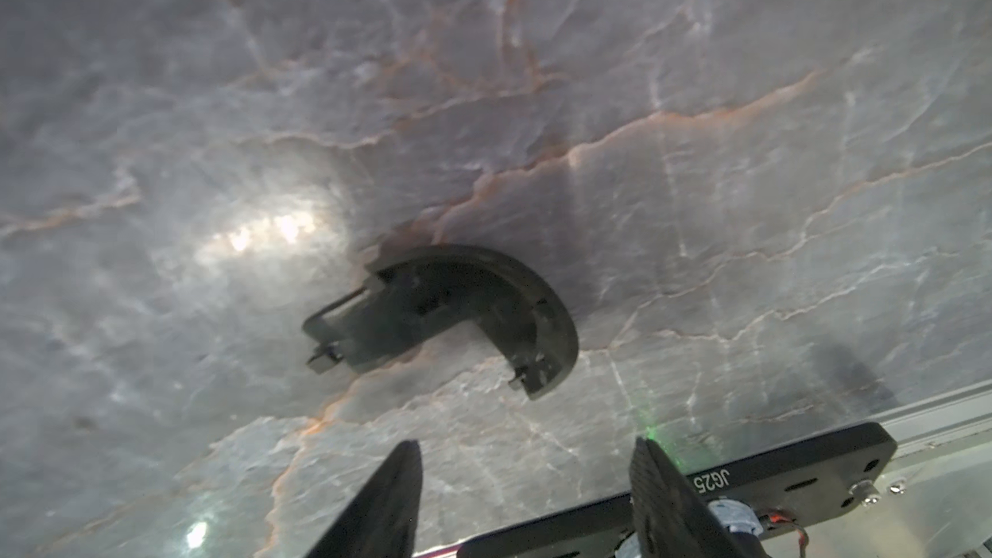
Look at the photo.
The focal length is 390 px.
<question>What is the current distance between the fingertips and the cover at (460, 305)? Give it in metres.</question>
<answer>0.041 m.</answer>
